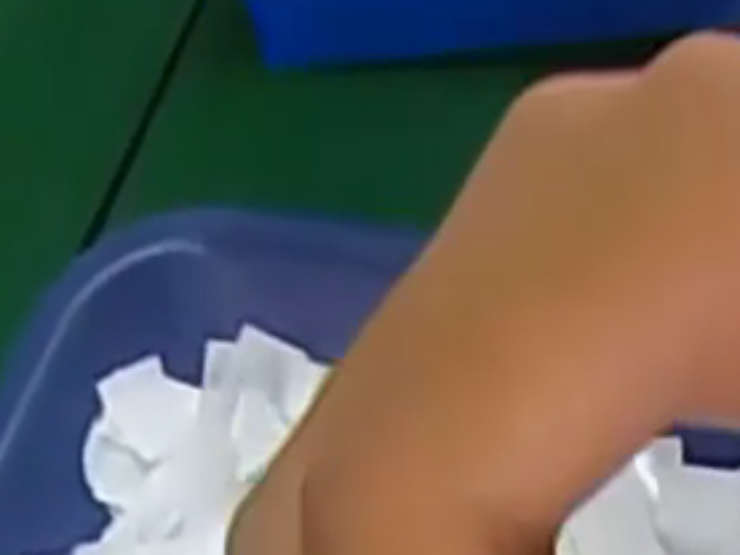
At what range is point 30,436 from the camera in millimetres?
327

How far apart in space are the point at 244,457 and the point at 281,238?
4.7 cm

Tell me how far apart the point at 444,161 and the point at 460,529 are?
1.054 feet

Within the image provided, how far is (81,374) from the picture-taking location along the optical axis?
33.7 cm

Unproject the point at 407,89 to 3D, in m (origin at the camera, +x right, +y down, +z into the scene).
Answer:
(0.010, -0.050, 0.428)

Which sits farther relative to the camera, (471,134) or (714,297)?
(471,134)

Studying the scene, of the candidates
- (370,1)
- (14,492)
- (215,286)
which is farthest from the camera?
(370,1)

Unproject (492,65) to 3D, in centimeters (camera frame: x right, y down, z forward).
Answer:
(3.2, -5.5, 41.7)

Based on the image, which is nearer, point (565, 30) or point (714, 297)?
point (714, 297)

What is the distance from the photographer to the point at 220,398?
1.139 ft

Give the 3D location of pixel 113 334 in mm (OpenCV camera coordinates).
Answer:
(-54, 12, 342)

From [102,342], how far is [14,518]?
4.3 centimetres

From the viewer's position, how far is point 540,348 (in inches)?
5.06

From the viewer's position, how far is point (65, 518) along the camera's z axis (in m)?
0.326

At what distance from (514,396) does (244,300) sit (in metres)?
0.227

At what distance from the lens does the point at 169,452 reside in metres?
0.339

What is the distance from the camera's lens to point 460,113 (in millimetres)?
430

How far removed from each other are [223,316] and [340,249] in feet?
0.103

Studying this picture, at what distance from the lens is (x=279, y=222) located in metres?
0.344

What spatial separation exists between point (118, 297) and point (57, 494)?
4.4 cm

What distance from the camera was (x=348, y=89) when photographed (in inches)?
17.02

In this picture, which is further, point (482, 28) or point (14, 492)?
point (482, 28)

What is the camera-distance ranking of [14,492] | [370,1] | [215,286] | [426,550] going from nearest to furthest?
[426,550]
[14,492]
[215,286]
[370,1]
